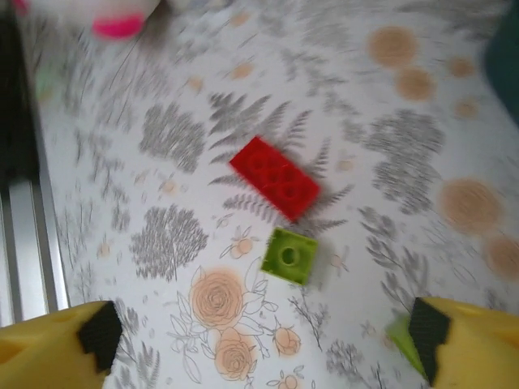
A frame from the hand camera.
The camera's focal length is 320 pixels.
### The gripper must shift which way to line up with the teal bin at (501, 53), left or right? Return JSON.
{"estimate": "right"}

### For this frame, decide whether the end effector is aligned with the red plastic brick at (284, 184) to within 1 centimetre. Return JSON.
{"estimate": false}

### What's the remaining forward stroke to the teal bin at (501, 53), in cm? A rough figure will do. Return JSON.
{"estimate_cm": 16}

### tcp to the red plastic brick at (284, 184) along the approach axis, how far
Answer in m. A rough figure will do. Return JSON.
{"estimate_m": 0.14}

